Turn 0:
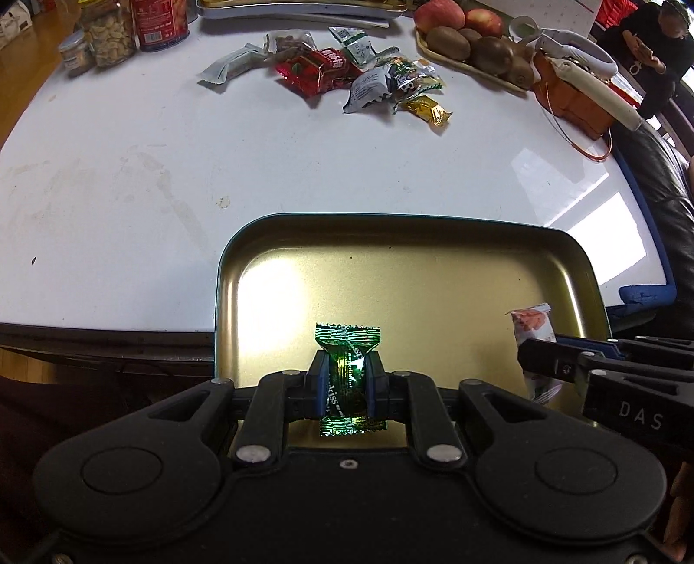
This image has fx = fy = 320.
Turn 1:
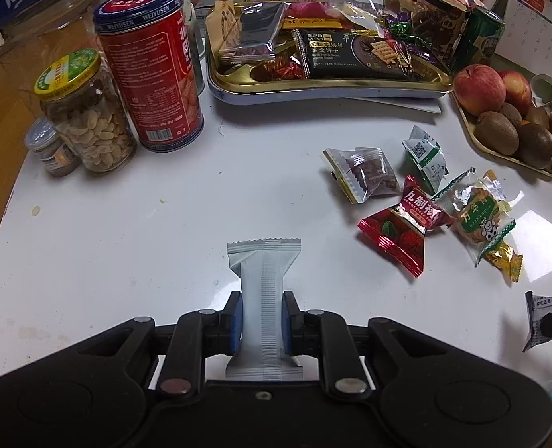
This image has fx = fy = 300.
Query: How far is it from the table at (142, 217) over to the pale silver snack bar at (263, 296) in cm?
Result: As the crow flies, the table at (142, 217) to the pale silver snack bar at (263, 296) is 16.7 cm.
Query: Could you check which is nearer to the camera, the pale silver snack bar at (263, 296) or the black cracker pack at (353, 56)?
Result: Measured from the camera, the closer of the pale silver snack bar at (263, 296) and the black cracker pack at (353, 56) is the pale silver snack bar.
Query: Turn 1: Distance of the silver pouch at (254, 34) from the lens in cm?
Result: The silver pouch at (254, 34) is at a depth of 27.0 cm.
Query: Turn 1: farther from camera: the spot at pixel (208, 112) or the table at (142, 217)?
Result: When the spot at pixel (208, 112) and the table at (142, 217) are compared by camera distance, the farther is the spot at pixel (208, 112).
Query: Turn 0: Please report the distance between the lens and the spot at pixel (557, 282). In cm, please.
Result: Along the camera's viewing axis, the spot at pixel (557, 282) is 26.5 cm out.
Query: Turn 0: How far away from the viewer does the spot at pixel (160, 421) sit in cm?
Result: Judging by eye, the spot at pixel (160, 421) is 6.3 cm from the camera.
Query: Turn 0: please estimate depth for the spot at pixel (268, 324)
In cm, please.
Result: The distance from the camera to the spot at pixel (268, 324) is 20.4 cm.
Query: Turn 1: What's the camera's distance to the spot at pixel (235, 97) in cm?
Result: The distance from the camera to the spot at pixel (235, 97) comes out to 27.4 cm.
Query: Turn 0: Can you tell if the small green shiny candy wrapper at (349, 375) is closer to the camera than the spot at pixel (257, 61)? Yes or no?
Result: Yes.
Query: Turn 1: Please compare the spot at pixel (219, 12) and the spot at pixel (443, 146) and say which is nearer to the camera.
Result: Looking at the spot at pixel (219, 12) and the spot at pixel (443, 146), what sits nearer the lens is the spot at pixel (219, 12).
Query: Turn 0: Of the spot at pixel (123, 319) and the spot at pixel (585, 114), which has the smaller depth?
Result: Comparing the spot at pixel (123, 319) and the spot at pixel (585, 114), the smaller distance from the camera belongs to the spot at pixel (123, 319).
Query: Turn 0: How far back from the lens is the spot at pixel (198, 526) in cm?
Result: Measured from the camera, the spot at pixel (198, 526) is 3.7 cm away.
